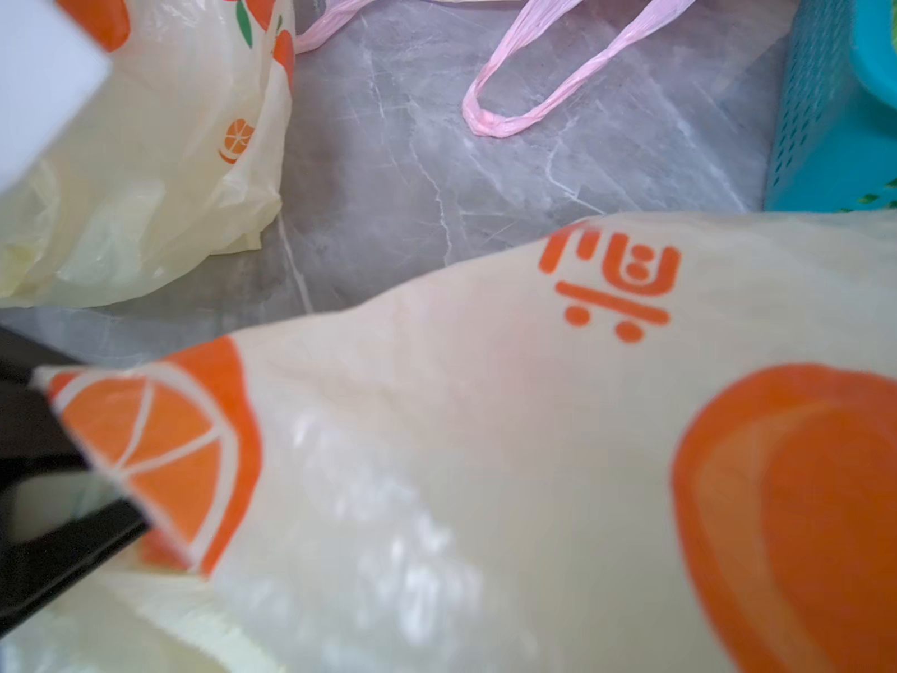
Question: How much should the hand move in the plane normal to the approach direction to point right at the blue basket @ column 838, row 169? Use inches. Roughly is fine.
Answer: It's 8 in right and 3 in up in the gripper's frame.

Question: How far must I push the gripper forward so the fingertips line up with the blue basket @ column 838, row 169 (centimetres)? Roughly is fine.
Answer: Roughly 14 cm ahead of the tips.

